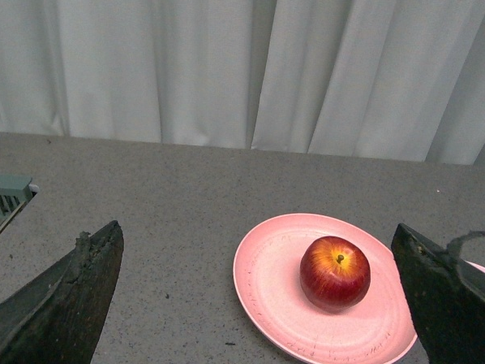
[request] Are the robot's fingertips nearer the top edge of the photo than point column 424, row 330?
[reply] Yep.
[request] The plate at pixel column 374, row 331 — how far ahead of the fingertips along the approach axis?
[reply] Along where the gripper points, the separation between its tips and the plate at pixel column 374, row 331 is 15.0 cm.
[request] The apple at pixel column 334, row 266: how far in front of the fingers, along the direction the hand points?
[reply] Counting only the direction the gripper points, the apple at pixel column 334, row 266 is ahead of the jaw tips by 18.2 cm.
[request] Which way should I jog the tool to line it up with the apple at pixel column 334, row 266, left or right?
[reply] Relative to my fingers, the apple at pixel column 334, row 266 is on my right.
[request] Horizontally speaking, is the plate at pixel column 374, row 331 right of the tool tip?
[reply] Yep
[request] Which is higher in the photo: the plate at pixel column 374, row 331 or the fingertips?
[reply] In the photo, the fingertips appear higher than the plate at pixel column 374, row 331.
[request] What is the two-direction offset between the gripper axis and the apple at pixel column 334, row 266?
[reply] In the gripper frame, pointing the fingers straight at the apple at pixel column 334, row 266 calls for a shift of 11.3 cm to the right and 20.3 cm down.
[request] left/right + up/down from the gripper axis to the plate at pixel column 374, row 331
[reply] In the gripper's own frame, pointing the fingers straight at the plate at pixel column 374, row 331 calls for a shift of 16.2 cm to the right and 27.5 cm down.
